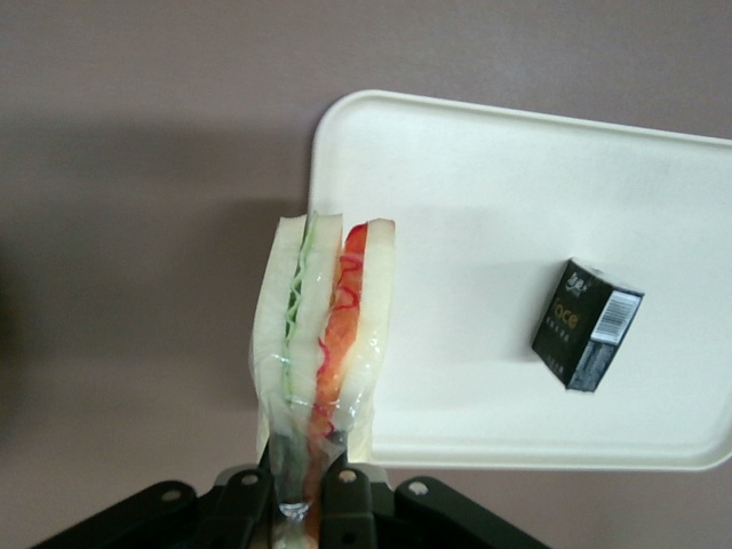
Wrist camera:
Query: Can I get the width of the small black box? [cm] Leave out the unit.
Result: 5.2
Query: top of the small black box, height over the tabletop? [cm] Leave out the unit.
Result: 5.3
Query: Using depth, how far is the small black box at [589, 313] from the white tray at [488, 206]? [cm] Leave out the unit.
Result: 9.3
